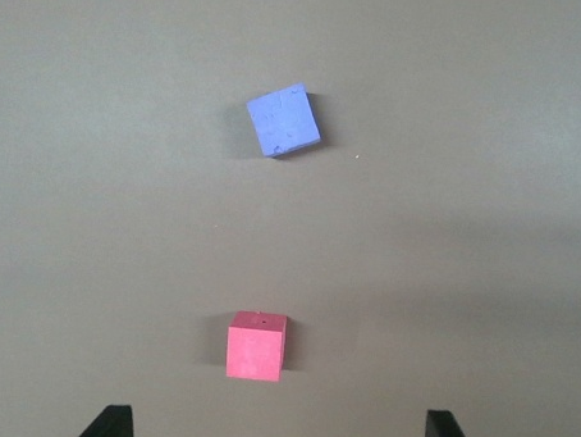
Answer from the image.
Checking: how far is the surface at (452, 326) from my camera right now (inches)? Approximately 23.0 inches
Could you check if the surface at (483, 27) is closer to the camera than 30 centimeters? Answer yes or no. No
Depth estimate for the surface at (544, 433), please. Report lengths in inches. Approximately 23.2 inches
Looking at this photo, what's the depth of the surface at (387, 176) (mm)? Approximately 571 millimeters
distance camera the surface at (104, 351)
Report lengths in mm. Approximately 614 millimeters
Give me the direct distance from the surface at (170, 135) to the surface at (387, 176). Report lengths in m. Approximately 0.252 meters
